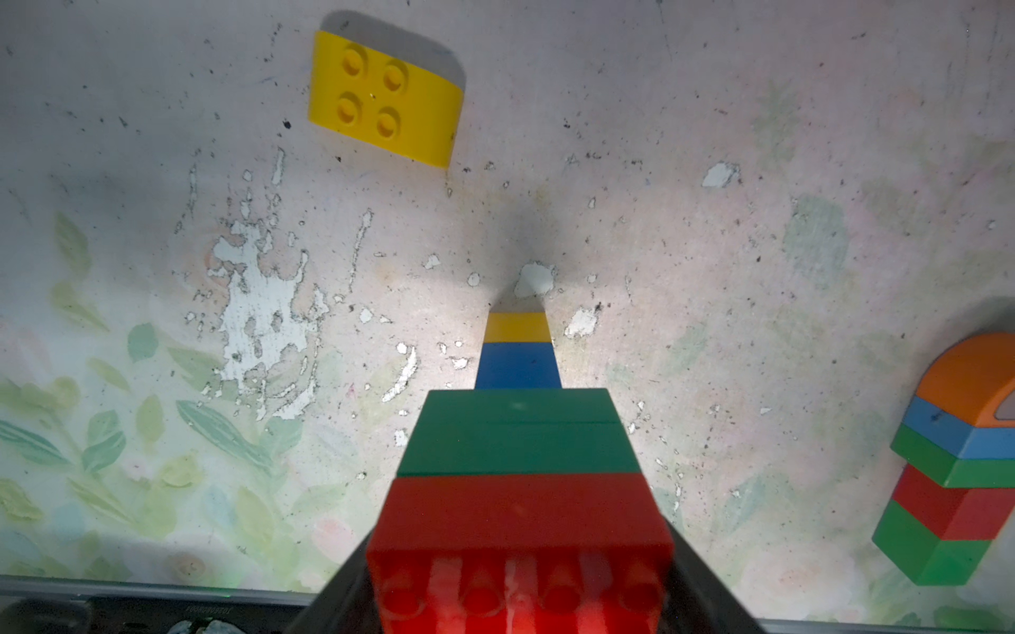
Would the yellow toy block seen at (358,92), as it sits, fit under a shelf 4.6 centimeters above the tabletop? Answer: yep
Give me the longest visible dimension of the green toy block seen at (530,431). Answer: 5 centimeters
